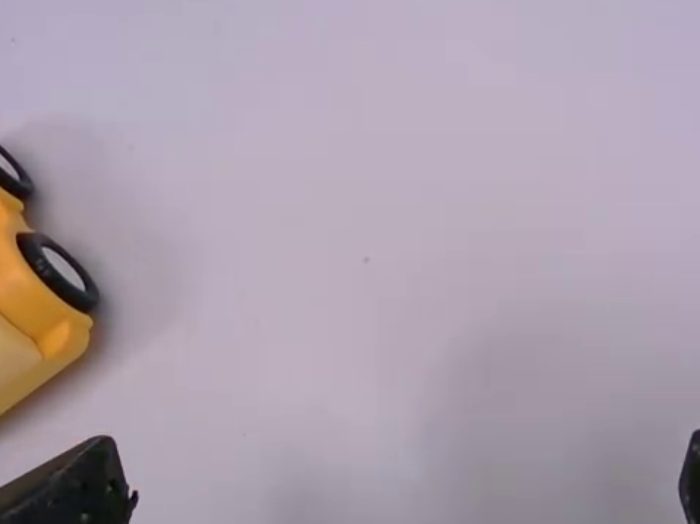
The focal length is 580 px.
[request] Check whether the wheels at x=59, y=274 sits less than 0.2 m away from the jaw tips. (yes/no)
[reply] yes
